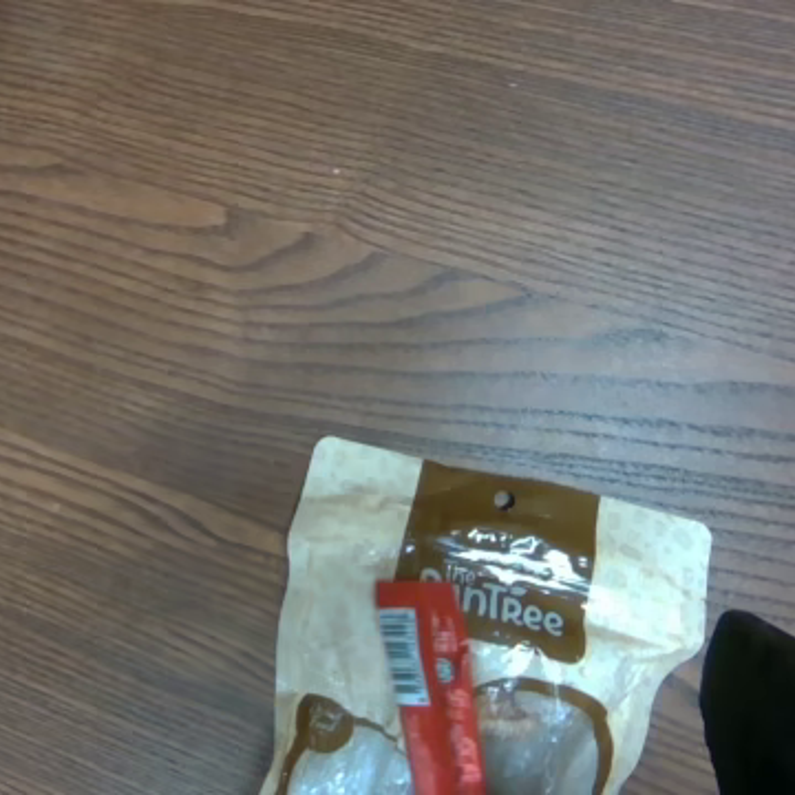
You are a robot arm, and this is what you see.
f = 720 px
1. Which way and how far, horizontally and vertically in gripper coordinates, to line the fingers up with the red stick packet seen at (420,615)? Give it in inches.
right: 1.6in / down: 4.8in
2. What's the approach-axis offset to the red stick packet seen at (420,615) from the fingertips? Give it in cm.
~13.9cm
